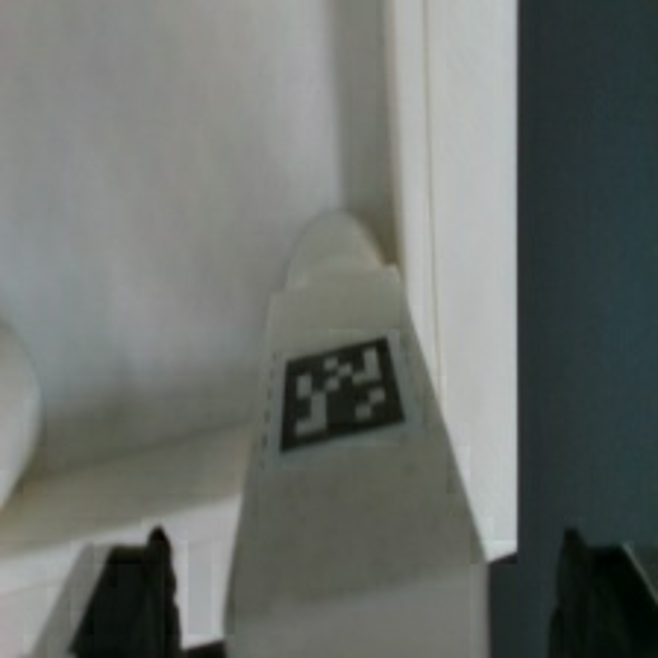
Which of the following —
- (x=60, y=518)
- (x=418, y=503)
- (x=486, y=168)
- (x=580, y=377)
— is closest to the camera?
(x=418, y=503)

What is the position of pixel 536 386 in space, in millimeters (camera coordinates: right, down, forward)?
(69, 12, 160)

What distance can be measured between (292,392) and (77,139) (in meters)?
0.091

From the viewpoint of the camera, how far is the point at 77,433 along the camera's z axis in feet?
0.505

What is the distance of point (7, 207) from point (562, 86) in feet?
0.549

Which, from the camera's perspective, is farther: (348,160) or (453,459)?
(348,160)

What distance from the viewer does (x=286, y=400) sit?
86 mm

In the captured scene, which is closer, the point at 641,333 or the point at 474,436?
the point at 474,436

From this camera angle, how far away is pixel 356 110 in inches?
5.37

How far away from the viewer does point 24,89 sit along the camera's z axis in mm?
132

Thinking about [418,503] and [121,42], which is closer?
[418,503]

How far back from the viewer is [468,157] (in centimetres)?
11.5

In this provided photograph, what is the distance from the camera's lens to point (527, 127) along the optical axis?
5.56 inches

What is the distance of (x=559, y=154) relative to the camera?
143 millimetres

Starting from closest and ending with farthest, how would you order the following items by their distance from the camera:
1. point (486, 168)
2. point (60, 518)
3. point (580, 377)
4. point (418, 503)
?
1. point (418, 503)
2. point (486, 168)
3. point (60, 518)
4. point (580, 377)

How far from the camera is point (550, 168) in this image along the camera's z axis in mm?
144

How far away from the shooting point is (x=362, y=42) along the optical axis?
13.3 centimetres

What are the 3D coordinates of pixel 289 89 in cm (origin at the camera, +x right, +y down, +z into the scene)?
(-1.3, -3.8, 13.5)

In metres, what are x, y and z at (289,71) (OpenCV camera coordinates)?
(-0.013, -0.041, 0.134)

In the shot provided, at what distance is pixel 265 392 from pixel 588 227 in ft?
0.376

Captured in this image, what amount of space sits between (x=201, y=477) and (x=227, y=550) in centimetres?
1.6

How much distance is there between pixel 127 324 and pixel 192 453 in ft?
0.101

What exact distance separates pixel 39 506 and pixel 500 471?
5.47 inches
